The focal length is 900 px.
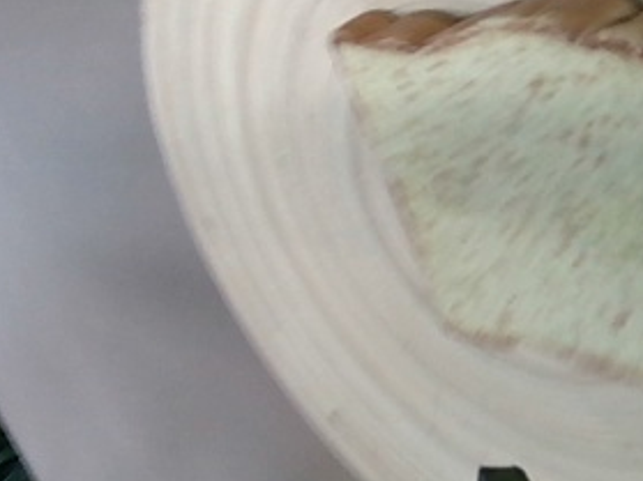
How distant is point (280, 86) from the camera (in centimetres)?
32.8

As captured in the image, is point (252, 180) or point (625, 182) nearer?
point (625, 182)

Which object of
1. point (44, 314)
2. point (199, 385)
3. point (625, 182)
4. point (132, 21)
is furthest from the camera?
point (44, 314)

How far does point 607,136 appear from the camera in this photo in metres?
0.210

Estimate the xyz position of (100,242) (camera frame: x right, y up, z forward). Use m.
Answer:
(-0.158, -0.001, 0.630)

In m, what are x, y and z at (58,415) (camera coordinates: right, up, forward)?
(-0.298, -0.197, 1.013)

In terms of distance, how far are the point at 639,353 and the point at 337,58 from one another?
0.117m

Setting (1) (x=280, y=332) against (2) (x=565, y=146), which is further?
(1) (x=280, y=332)

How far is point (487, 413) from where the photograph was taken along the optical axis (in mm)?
343

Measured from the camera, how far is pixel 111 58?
18.56 inches

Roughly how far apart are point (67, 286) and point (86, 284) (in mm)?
49

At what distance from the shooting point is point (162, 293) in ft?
1.941

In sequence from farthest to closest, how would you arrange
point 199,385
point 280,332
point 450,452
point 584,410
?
point 199,385 > point 280,332 > point 450,452 > point 584,410

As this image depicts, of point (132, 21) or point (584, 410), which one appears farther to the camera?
point (132, 21)

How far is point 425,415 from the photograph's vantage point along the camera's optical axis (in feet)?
1.197

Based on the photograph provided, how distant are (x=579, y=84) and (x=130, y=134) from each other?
1.122ft

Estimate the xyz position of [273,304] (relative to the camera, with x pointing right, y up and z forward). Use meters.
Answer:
(-0.021, -0.027, 0.388)

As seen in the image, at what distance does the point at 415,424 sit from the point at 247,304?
8.7cm

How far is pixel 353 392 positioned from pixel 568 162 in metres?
0.186

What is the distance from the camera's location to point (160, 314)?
0.612 metres

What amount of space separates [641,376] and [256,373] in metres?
0.320

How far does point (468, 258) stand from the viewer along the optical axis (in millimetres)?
275

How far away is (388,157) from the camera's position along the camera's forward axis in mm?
274
